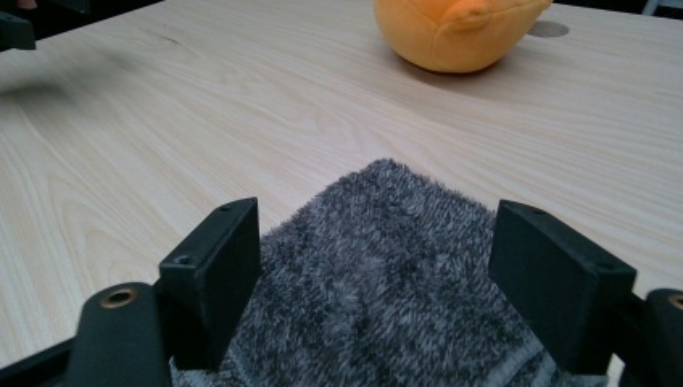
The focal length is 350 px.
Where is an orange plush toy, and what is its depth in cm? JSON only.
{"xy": [451, 36], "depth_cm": 26.0}
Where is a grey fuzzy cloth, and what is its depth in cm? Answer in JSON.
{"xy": [380, 310], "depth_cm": 14.5}
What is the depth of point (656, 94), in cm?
27.4
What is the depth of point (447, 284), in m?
0.152
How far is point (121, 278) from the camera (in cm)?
19.2
